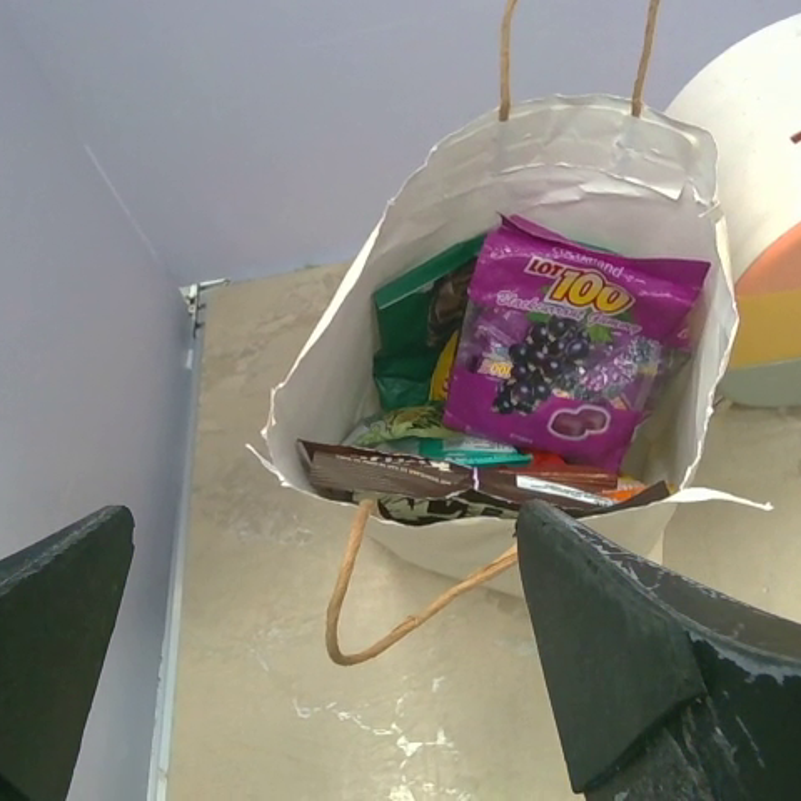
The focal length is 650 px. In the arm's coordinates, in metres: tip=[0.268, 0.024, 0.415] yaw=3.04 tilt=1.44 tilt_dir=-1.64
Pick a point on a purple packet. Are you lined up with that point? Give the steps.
Purple packet: pixel (574, 332)
Spot straight below the gripper: (462, 745)
Offset right in the image ≈ 0.108 m
Offset up in the image ≈ 0.217 m
Image right, in the arm's axes = (cos(yaw), sin(yaw)) = (cos(3.04), sin(3.04)) = (-0.995, 0.101)
Image up, in the arm's axes = (-sin(yaw), cos(yaw)) = (-0.101, -0.995)
Move = offset right * image right + offset up * image up = 0.108 * (-0.995, 0.101) + 0.217 * (-0.101, -0.995) = (-0.129, -0.205) m
Target = tip + move = (0.268, 0.024) + (-0.129, -0.205) = (0.139, -0.181) m
Distance to move = sqrt((-0.129)^2 + (-0.205)^2) = 0.242 m
Lined up (within 0.02 m)? 0.242 >= 0.02, so no
